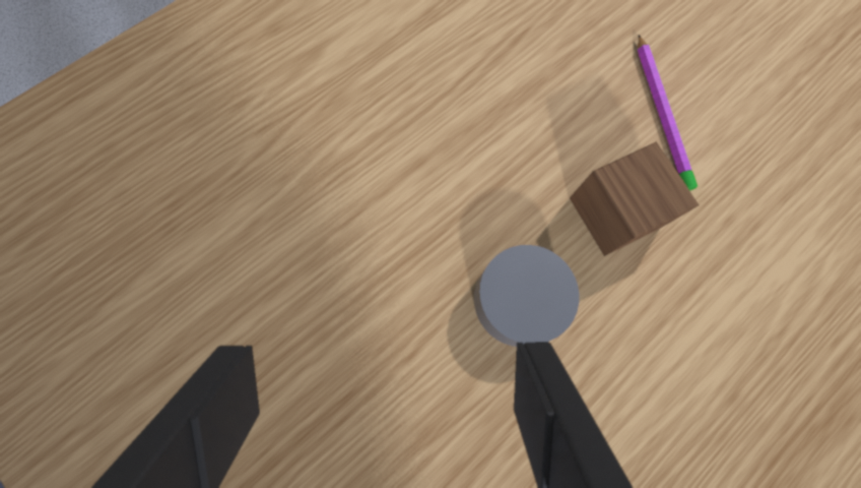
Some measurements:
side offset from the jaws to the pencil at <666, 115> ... right by 188 mm
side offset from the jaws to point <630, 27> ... right by 176 mm
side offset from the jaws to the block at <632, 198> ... right by 135 mm
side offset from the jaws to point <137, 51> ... left by 205 mm
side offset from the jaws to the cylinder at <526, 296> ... right by 72 mm
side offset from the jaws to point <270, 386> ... left by 86 mm
